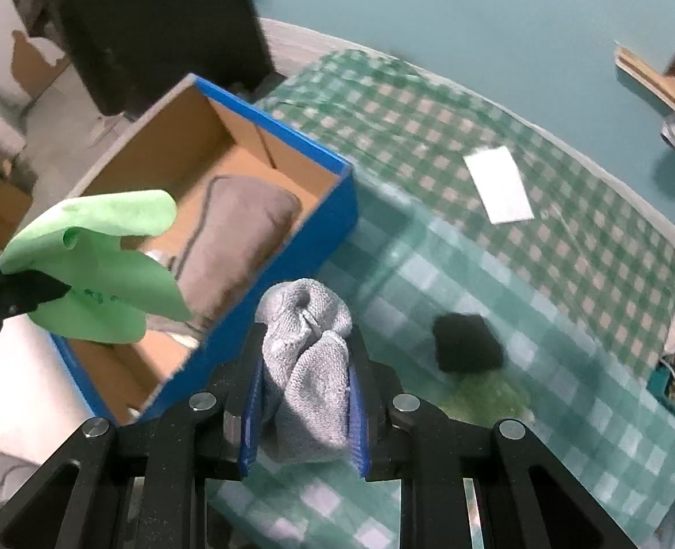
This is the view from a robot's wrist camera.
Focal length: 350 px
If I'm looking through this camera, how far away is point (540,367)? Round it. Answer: 12 in
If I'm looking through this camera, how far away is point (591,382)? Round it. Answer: 12 in
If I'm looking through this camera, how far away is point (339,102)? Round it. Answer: 33 in
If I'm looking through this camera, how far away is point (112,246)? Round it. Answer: 5 in
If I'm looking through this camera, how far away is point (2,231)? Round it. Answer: 49 in
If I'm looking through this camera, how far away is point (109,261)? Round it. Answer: 5 in
